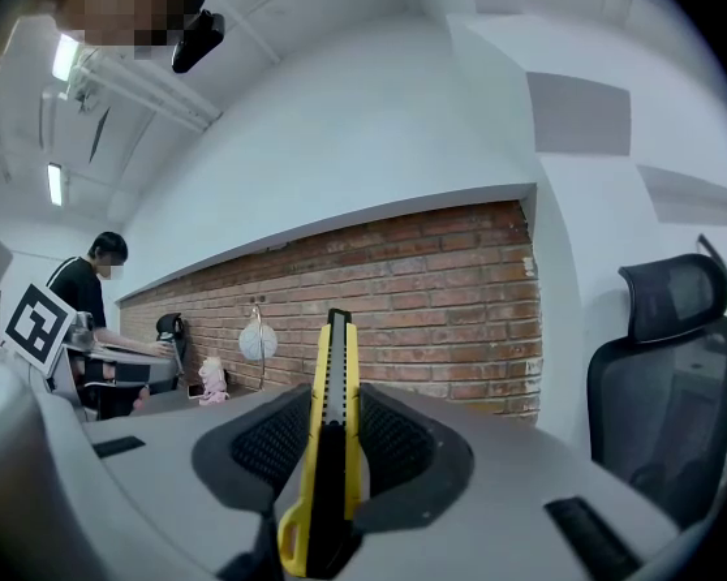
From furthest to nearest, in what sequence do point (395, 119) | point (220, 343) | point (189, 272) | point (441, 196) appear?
point (189, 272) → point (220, 343) → point (395, 119) → point (441, 196)

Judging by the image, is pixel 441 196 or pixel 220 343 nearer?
pixel 441 196

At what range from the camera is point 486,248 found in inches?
22.83

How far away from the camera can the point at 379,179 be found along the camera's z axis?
0.560 meters

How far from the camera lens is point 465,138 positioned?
48.8cm

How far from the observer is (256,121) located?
83.2cm

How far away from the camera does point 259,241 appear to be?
719 mm

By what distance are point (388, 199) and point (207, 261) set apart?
37.75 inches

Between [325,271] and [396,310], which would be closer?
[396,310]

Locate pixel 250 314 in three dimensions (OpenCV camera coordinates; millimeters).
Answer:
(-537, 119, 848)

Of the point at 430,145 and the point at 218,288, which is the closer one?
the point at 430,145

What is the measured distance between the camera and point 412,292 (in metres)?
0.641

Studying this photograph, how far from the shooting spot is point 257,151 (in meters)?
0.775

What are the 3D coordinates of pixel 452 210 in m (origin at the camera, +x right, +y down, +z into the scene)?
(0.305, -0.267, 0.619)

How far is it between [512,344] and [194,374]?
1.686m

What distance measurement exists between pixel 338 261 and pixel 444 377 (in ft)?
1.780

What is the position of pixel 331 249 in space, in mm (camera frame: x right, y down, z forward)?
(-122, -159, 745)

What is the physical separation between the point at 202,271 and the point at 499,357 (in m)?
1.569

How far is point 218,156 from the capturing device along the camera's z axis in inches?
36.37

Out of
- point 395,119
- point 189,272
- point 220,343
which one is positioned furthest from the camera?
point 189,272

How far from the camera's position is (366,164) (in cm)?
57.8

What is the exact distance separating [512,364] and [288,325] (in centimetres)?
81.5

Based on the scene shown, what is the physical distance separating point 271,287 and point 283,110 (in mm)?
948
